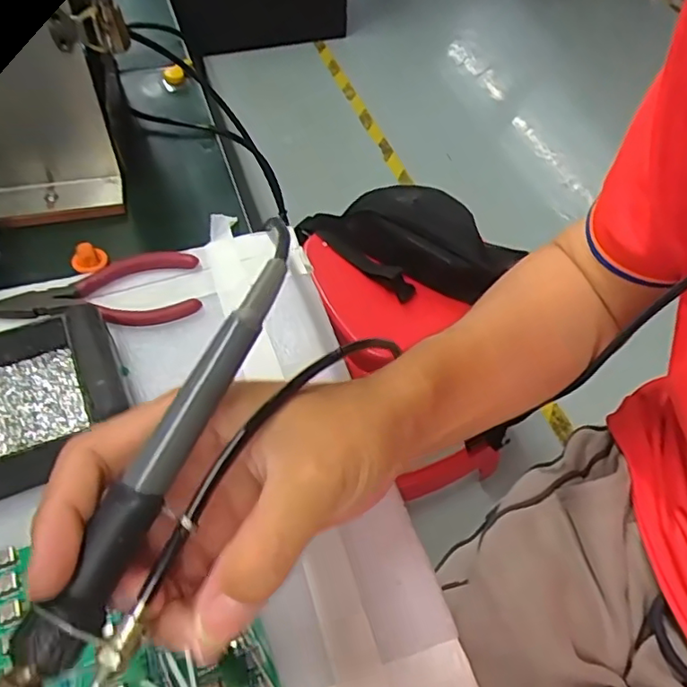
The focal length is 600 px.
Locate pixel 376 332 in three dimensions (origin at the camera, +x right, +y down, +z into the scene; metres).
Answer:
(0.043, -0.015, 0.777)

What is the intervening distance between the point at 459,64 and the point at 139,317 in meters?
1.85

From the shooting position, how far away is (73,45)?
334 millimetres

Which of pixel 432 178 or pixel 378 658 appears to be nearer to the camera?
pixel 378 658

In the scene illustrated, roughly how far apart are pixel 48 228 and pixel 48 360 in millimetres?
128

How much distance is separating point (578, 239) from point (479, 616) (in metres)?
0.24

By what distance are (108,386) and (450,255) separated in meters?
0.55

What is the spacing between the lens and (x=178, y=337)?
12.91 inches

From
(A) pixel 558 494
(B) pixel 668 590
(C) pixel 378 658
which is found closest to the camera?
(C) pixel 378 658

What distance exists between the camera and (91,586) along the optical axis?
0.566 ft

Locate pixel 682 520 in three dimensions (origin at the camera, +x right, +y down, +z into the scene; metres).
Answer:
(0.204, 0.107, 0.360)

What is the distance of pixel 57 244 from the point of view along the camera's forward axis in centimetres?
39.3

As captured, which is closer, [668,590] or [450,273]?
[668,590]

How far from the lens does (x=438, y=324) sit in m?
0.80

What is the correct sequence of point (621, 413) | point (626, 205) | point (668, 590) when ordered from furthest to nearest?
point (621, 413)
point (668, 590)
point (626, 205)

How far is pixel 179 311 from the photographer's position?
0.33m

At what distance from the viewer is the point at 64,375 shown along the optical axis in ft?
0.99

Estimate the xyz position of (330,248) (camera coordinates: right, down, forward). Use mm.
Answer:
(-18, -130, 821)

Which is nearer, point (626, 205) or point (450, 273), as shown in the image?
point (626, 205)

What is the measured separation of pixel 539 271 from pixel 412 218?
446 millimetres

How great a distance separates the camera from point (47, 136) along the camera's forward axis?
0.39 m

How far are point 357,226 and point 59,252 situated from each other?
45.9cm

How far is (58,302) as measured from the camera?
33.0cm
